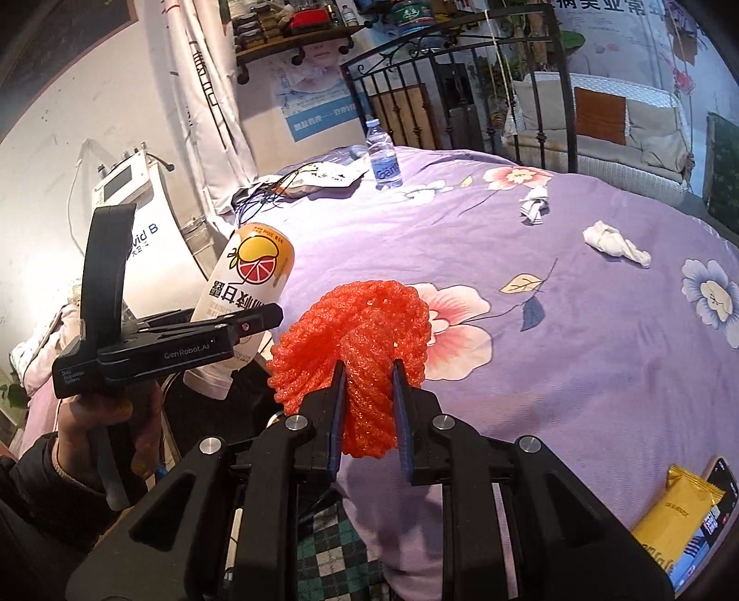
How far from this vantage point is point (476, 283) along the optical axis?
12.40 inches

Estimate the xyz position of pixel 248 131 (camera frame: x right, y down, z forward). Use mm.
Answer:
(-640, -878, 1197)

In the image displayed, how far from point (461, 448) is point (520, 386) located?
16.7cm

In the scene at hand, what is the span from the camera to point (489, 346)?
23.8cm

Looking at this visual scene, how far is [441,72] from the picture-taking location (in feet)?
3.922

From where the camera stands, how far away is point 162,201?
822mm

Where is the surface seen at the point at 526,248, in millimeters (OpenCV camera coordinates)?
(208, -69, 337)

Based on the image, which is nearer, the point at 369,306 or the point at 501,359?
the point at 369,306

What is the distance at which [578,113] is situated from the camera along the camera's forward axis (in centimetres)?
108.7

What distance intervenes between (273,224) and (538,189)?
598mm

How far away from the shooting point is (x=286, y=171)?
3.844 feet

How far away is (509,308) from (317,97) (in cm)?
160.9

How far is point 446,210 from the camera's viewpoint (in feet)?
1.556

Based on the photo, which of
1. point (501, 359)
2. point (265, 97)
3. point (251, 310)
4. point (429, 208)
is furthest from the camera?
point (265, 97)

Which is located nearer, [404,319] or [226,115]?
[404,319]

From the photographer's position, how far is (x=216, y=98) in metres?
0.775

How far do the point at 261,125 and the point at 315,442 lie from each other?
160.0 cm
